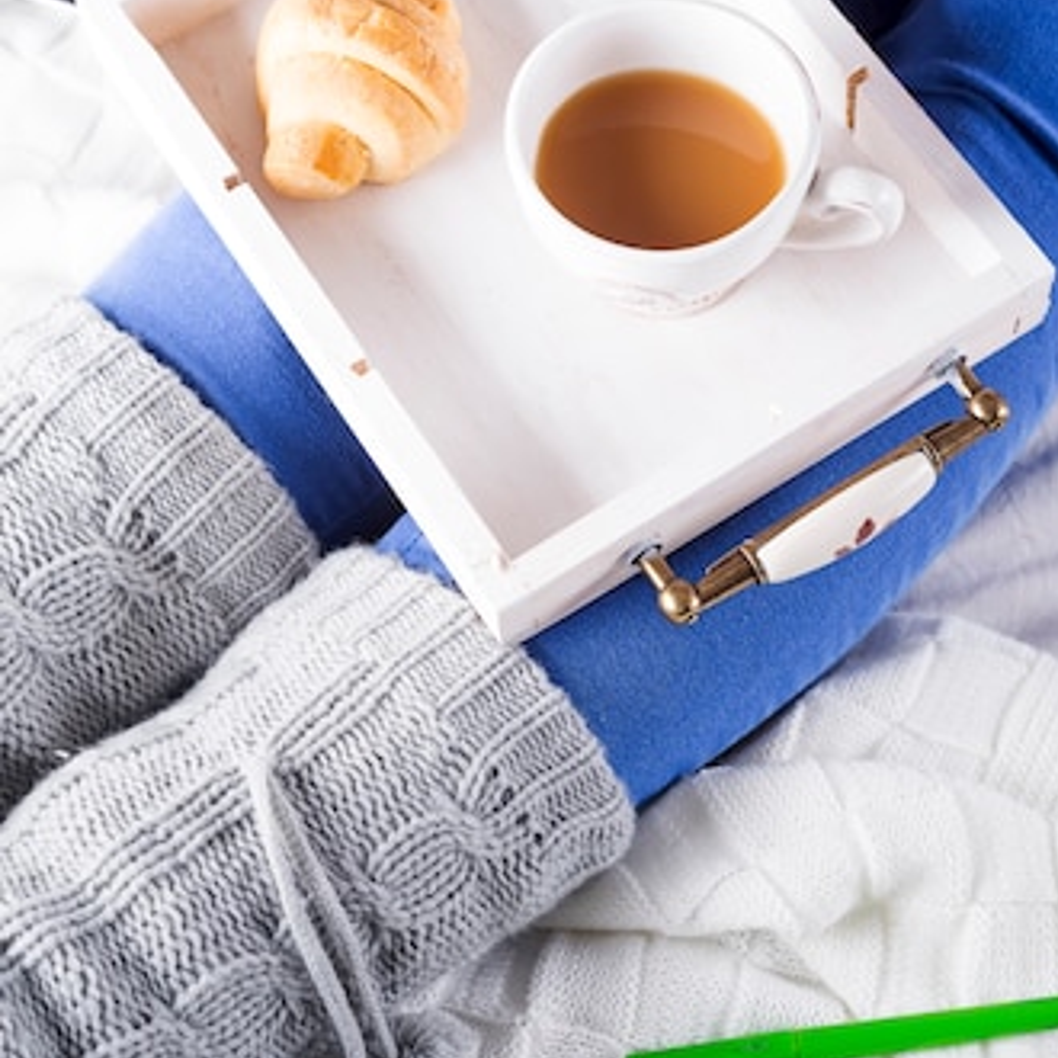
> Guess how far the white teacup is from the lens. I need it in cm.
89.1cm
> Give me the depth of the green pen. I need it in cm.
92.6cm
> is the white teacup thinner than 4cm across
Yes or no?
No
